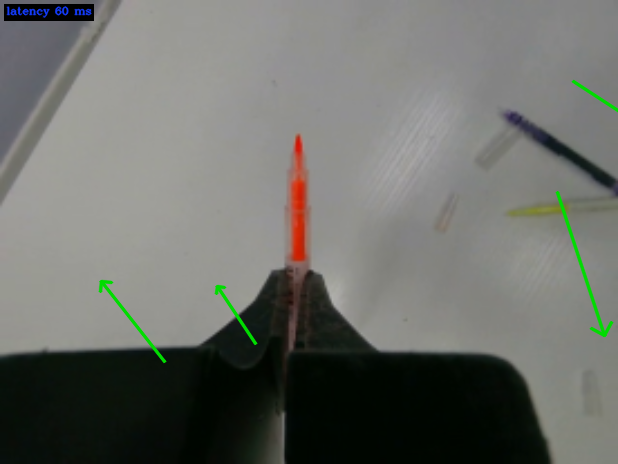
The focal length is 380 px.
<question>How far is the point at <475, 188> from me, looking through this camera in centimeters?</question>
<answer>32.5</answer>
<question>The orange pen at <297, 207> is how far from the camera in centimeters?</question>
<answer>14.3</answer>
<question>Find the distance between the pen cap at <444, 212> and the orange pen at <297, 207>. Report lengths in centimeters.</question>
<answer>22.1</answer>
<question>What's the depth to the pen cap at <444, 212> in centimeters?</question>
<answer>32.8</answer>
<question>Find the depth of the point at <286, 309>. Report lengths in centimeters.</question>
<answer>10.4</answer>
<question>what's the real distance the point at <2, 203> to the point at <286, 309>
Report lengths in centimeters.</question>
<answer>43.9</answer>
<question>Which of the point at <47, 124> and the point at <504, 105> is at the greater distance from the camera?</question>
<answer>point at <47, 124></answer>
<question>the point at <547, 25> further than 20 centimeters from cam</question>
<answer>Yep.</answer>
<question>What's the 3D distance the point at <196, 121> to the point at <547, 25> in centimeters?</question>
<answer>32.7</answer>
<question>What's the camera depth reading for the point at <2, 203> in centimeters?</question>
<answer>39.7</answer>
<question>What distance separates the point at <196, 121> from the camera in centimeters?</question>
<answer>36.8</answer>
